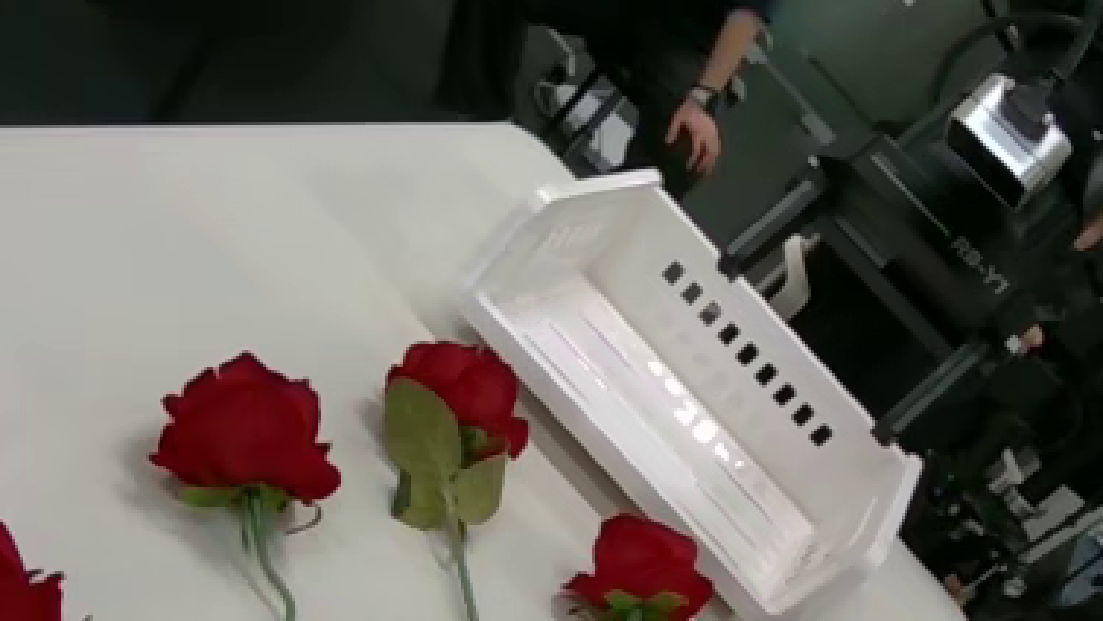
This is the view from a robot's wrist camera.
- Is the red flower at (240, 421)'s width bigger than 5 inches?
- No.
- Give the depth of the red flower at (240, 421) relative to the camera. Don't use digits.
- Twenty-two inches.
